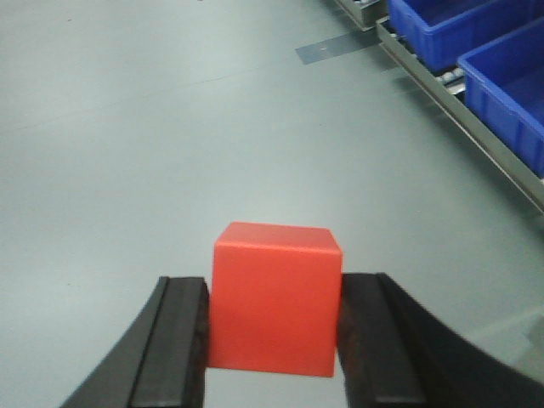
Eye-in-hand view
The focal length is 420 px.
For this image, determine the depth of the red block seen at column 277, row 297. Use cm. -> It's roughly 10.2 cm from the lens.
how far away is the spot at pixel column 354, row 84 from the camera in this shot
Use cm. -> The spot at pixel column 354, row 84 sits about 148.6 cm away.
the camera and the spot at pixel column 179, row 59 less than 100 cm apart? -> nope
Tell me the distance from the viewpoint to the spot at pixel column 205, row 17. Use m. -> Depth: 2.166 m.
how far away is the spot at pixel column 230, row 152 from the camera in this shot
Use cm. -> Somewhere near 135.5 cm.
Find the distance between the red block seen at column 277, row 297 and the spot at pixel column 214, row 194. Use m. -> About 1.272 m.
